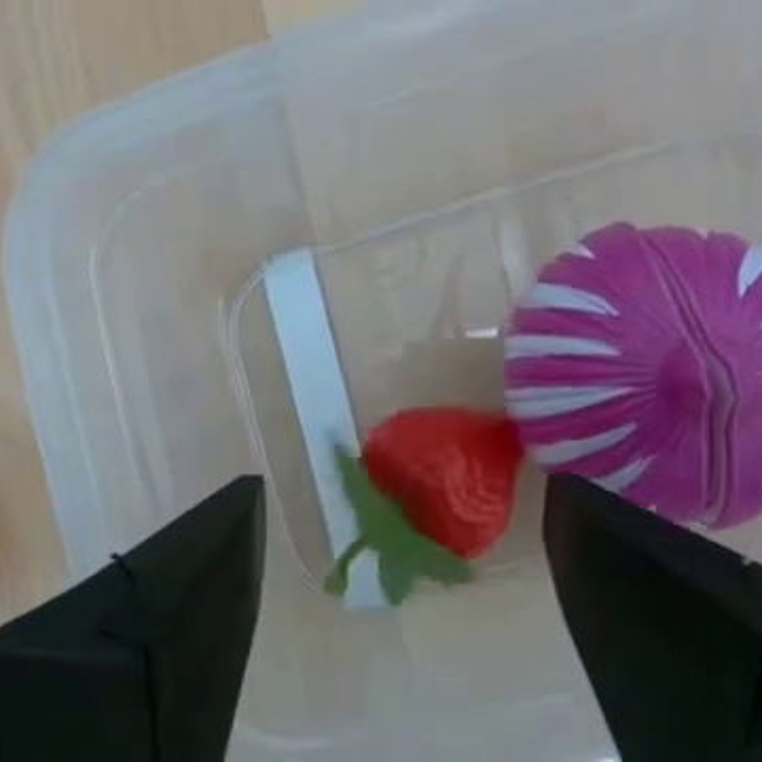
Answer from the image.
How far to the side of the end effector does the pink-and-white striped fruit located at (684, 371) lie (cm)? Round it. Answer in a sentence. Relative to the jaws, the side-to-side position of the pink-and-white striped fruit located at (684, 371) is 4 centimetres right.
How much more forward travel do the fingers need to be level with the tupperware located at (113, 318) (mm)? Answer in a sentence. The remaining forward travel before the fingers are even with the tupperware located at (113, 318) is 68 millimetres.
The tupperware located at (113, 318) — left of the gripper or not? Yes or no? Yes
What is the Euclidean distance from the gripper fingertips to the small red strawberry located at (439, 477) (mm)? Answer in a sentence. The distance from the fingertips to the small red strawberry located at (439, 477) is 18 millimetres.
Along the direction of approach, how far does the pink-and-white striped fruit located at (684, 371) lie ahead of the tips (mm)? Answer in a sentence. The gripper's remaining advance to be level with the pink-and-white striped fruit located at (684, 371) is 6 millimetres.
